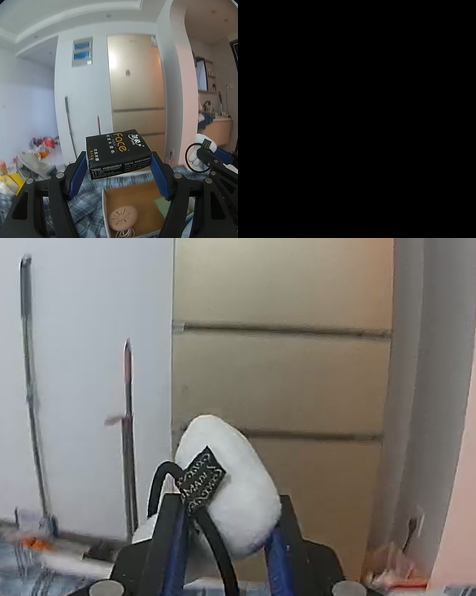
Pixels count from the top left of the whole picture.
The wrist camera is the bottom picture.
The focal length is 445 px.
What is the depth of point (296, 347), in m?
1.01
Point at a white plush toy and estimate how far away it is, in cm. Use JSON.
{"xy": [234, 489], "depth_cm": 11.0}
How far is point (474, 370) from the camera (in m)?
1.03
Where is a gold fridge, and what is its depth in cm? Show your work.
Location: (280, 287)
Endpoints: (173, 295), (394, 301)
Apparent span = √((394 − 173)² + (301 − 295)²) = 221 px
Physical span ≈ 51.8 cm
Distance from the camera = focal length × physical span / apparent span = 445 × 51.8 / 221 = 104.3 cm
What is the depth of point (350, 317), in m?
0.98
